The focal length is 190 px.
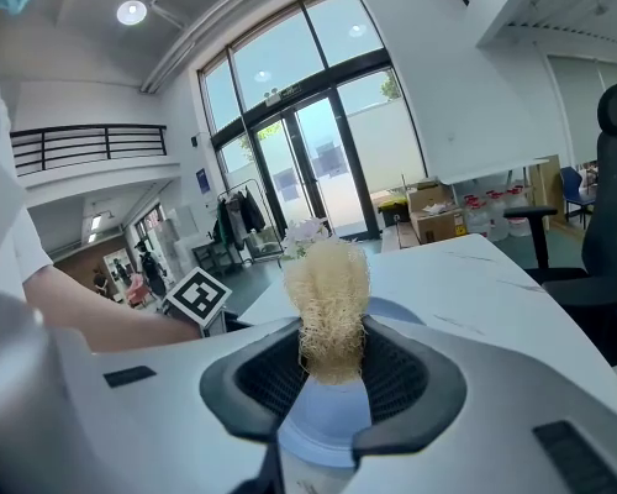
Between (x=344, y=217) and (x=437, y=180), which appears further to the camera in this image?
(x=344, y=217)

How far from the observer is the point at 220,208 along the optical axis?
3.144m

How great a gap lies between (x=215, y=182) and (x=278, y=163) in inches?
52.70

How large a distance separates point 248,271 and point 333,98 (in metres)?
3.276

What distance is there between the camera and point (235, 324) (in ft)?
0.832

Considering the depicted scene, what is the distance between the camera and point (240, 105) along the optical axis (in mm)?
2767

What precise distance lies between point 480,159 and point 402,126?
1133 millimetres

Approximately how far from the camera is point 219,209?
10.334 feet

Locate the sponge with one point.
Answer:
(328,289)

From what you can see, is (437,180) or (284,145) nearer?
(437,180)

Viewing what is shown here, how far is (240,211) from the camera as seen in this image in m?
3.043

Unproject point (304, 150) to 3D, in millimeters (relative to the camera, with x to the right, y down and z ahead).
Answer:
(-96, -1506, 2681)

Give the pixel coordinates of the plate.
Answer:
(326, 418)

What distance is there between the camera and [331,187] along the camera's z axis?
2768 millimetres

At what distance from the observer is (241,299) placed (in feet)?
8.278

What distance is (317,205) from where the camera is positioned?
9.673 ft

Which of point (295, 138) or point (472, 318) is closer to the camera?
point (472, 318)

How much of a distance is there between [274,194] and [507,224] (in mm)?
3363

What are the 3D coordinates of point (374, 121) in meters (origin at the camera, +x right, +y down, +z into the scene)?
(0.902, -1.768, 2.165)
